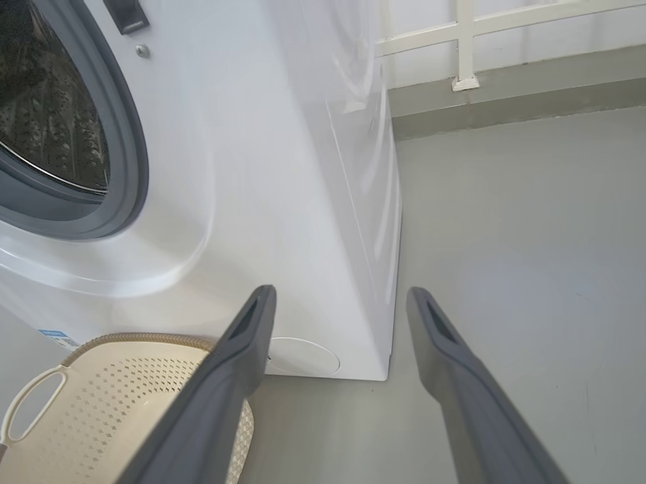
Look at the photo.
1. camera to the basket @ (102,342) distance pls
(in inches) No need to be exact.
~18in
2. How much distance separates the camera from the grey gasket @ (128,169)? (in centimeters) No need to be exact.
~28cm
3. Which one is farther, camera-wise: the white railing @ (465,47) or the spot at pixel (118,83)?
the white railing @ (465,47)
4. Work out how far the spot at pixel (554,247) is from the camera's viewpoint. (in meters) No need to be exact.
~0.52m
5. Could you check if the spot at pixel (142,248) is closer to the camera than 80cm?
yep
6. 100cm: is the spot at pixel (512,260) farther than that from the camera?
nope
